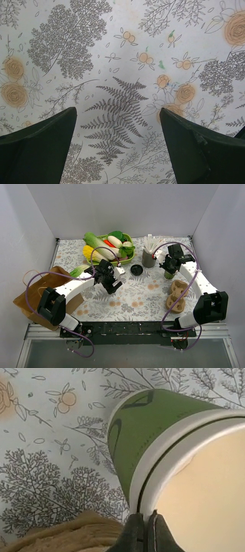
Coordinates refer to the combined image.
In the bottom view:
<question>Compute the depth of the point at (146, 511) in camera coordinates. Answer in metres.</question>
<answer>0.13</answer>
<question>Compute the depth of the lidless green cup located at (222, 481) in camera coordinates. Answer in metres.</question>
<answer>0.20</answer>
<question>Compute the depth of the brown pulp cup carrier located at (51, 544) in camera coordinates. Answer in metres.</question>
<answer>0.23</answer>
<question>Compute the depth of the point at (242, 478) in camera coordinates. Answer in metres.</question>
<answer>0.19</answer>
